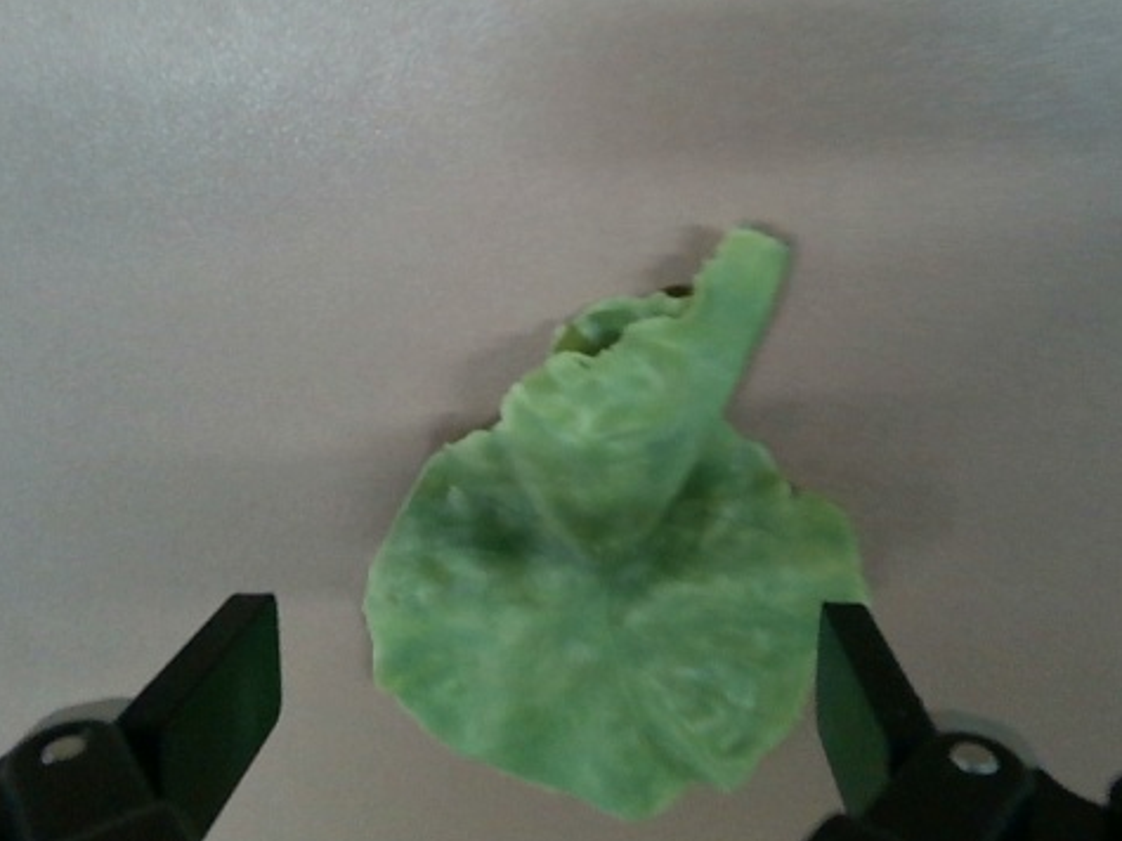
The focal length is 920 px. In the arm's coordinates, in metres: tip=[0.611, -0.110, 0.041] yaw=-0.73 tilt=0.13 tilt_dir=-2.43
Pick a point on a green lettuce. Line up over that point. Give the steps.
Green lettuce: at (612, 610)
Spot straight below the gripper: (562, 551)
Offset right in the picture ≈ 0.010 m
Offset up in the picture ≈ -0.016 m
Picture right, in the arm's axes = (cos(yaw), sin(yaw)) = (cos(-0.73), sin(-0.73)) = (0.745, -0.667)
Picture up, in the arm's axes = (-sin(yaw), cos(yaw)) = (0.667, 0.745)
Move = offset right × picture right + offset up × picture up = 0.010 × (0.745, -0.667) + (-0.016) × (0.667, 0.745) = (-0.003, -0.019) m
New position = tip + move = (0.611, -0.110) + (-0.003, -0.019) = (0.608, -0.129) m
Length of the move = √((-0.003)² + (-0.019)²) = 0.019 m
Lined up before moving (within 0.02 m)? 0.019 < 0.02, so yes
